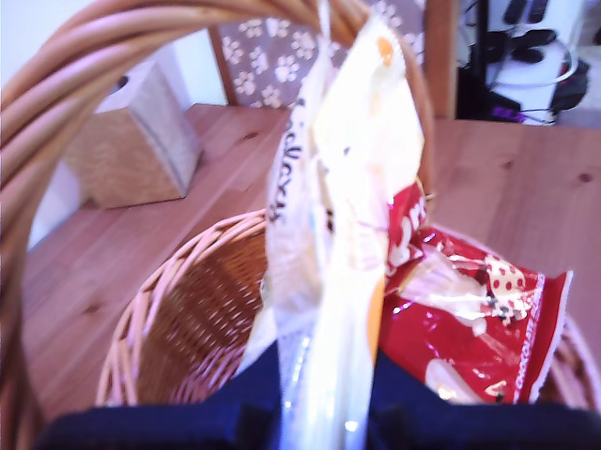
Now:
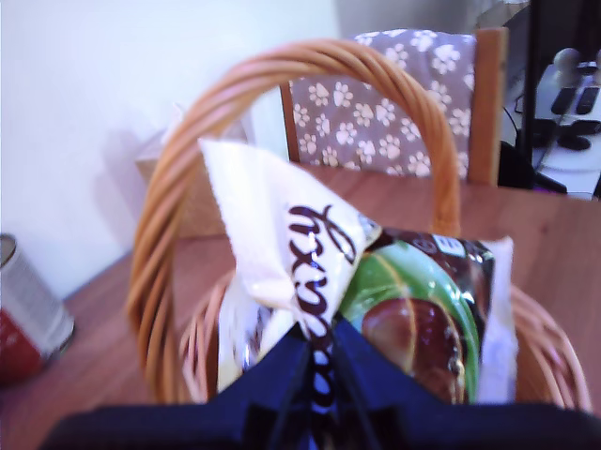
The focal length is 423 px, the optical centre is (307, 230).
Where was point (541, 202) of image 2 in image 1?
[503, 135]
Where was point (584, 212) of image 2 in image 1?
[548, 141]
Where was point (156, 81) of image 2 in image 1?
[48, 22]
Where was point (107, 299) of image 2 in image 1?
[33, 290]
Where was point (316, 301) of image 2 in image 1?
moved
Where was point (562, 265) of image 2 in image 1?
[529, 207]
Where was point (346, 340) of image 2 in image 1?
on the gripper
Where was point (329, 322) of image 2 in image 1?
moved
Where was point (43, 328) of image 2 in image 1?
out of view
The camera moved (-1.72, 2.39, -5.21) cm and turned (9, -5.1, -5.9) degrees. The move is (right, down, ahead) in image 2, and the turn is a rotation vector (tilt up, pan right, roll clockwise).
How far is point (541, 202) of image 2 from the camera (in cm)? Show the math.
Same point in image 1: (503, 135)
Lens distortion: small
Corrected for the turn = (503, 135) rotated by (-9, 5.1, 5.9) degrees = (552, 223)
Parallax in y = 223 - 202 = 21 px
Pixels from centre = 223 - 230 = -7 px
Depth = (focal length * move down - pixels from centre * move ahead) / parallax = (423 * 2.39 - (-7) * (-5.21)) / 21 = (1010.97 - 36.47) / 21 = 974.5 / 21 = 46.4 cm
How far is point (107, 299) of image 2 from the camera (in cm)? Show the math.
Same point in image 1: (33, 290)
Lens distortion: small
Corrected for the turn = (33, 290) rotated by (-9, 5.1, 5.9) degrees = (69, 328)
Parallax in x = 69 - 107 = -38 px
Pixels from centre = 69 - 307 = -238 px
Depth = (focal length * move right - pixels from centre * move ahead) / parallax = (423 * (-1.72) - (-238) * (-5.21)) / (-38) = (-727.56 - 1239.98) / (-38) = -1967.54 / (-38) = 51.8 cm
